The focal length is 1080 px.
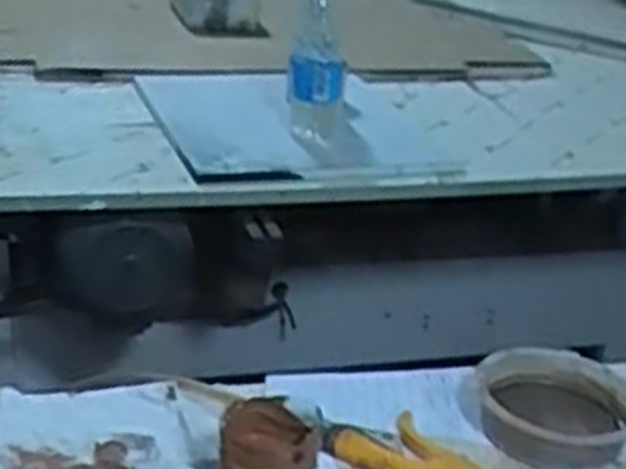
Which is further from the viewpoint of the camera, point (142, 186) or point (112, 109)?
point (112, 109)

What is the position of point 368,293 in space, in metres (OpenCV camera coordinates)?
(0.095, 0.102, 1.869)

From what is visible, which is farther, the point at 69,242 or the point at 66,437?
the point at 69,242

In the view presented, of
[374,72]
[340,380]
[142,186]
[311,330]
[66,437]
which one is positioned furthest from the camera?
[311,330]

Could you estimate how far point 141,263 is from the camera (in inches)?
51.52

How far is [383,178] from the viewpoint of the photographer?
130.7 cm

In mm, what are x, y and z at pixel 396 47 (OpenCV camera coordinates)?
(131, -294, 1714)

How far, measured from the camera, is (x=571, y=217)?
6.423 feet

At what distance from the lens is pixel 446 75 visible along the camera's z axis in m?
1.67

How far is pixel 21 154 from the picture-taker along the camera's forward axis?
1.26m

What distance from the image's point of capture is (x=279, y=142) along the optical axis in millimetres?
1324

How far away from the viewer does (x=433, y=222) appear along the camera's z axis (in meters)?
1.82

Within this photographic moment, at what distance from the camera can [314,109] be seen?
1337 millimetres

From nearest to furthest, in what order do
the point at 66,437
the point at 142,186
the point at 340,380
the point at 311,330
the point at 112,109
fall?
the point at 66,437
the point at 340,380
the point at 142,186
the point at 112,109
the point at 311,330

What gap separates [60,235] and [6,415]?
445mm

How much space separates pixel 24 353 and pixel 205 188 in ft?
2.11

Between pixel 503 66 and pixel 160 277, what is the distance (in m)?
0.72

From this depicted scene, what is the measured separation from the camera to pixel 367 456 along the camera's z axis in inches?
31.42

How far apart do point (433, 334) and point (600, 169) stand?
0.59 meters

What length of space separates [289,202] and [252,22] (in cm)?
62.0

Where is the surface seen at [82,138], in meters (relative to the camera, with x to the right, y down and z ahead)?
(-0.277, -0.116, 1.288)

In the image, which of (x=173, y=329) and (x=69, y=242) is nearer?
(x=69, y=242)

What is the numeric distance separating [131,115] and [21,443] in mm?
648
